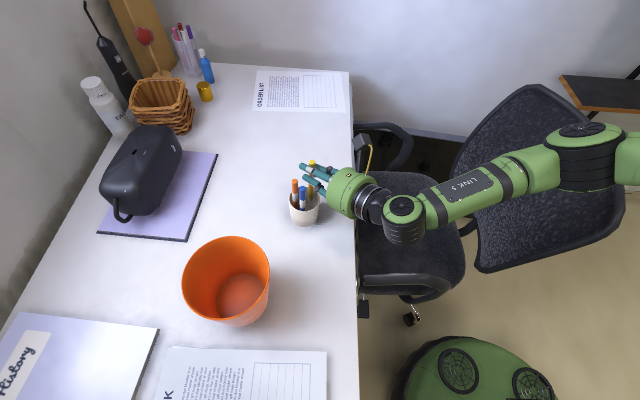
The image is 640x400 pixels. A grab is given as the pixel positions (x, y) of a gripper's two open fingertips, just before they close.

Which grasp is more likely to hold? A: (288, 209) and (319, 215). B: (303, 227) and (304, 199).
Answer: A

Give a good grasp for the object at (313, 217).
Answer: [[286, 212], [320, 216]]

